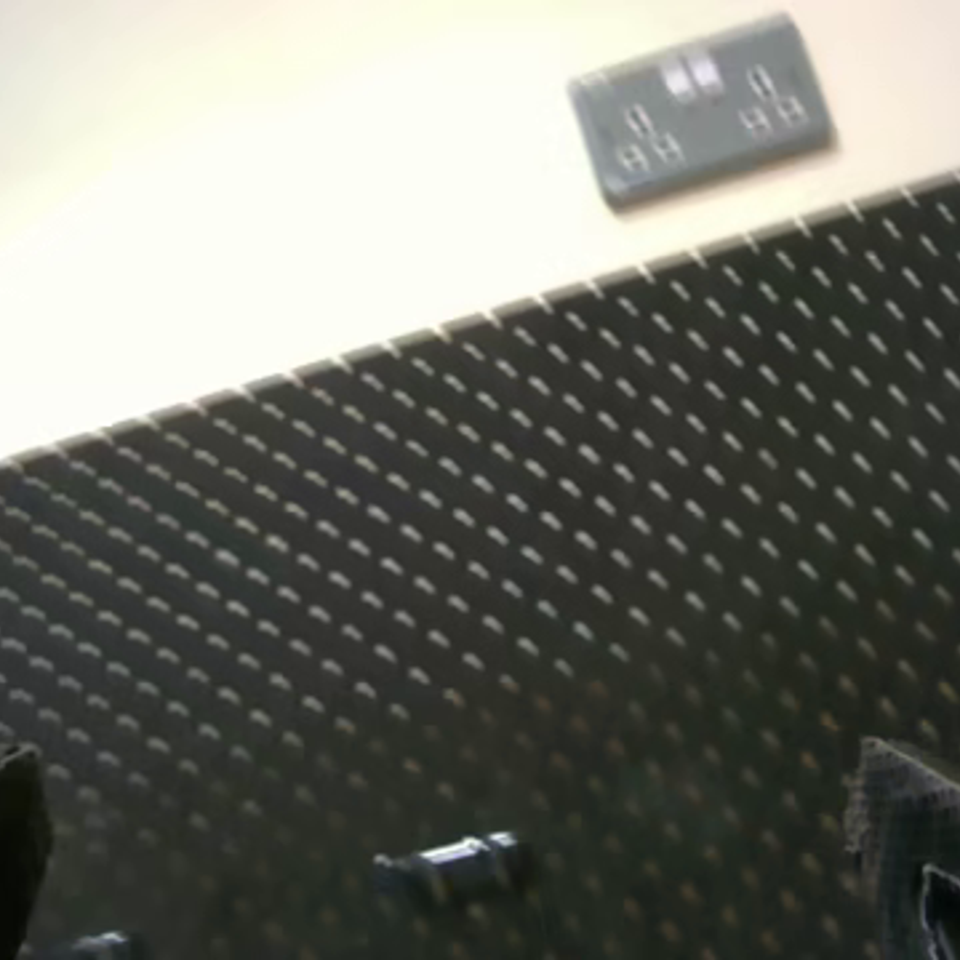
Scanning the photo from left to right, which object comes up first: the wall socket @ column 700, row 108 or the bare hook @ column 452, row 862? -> the bare hook
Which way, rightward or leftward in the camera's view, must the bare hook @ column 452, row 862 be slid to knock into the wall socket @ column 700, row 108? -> rightward
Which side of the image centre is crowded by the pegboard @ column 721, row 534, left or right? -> right
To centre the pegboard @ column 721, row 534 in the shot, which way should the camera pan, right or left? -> right
